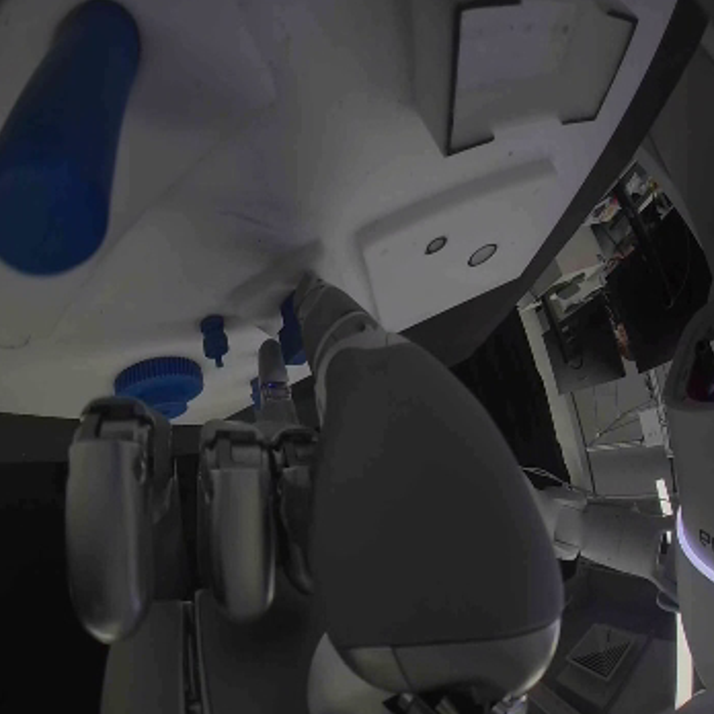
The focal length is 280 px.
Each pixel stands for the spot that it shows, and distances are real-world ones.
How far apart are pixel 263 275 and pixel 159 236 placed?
0.051m

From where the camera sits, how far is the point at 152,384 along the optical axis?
135mm

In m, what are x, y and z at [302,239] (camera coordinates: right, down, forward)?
(-0.023, -0.042, 0.116)

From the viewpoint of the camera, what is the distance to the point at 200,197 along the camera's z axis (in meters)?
0.076

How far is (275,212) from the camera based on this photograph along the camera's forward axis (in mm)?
98

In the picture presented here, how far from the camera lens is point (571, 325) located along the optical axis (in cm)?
130.5

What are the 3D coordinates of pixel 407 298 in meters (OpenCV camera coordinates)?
(0.037, -0.034, 0.200)

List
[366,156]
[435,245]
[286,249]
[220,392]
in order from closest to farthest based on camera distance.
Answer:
[366,156] < [286,249] < [435,245] < [220,392]

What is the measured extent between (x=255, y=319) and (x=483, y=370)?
1.486m

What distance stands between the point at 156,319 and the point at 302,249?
76 millimetres

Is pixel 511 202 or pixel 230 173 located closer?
pixel 230 173

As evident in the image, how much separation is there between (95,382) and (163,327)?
65 mm

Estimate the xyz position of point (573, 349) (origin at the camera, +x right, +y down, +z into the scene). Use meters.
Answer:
(1.213, -0.063, 1.290)

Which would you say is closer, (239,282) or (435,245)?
(239,282)

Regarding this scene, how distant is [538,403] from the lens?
127.7cm

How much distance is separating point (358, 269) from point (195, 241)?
0.089m

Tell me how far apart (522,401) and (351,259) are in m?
1.474

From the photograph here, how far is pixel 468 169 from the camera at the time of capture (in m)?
0.113

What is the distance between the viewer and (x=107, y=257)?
0.070 m

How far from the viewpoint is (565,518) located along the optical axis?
0.424 meters

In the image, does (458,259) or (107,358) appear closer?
(107,358)

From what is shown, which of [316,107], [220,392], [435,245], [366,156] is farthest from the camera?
[220,392]

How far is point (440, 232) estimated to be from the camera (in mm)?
137
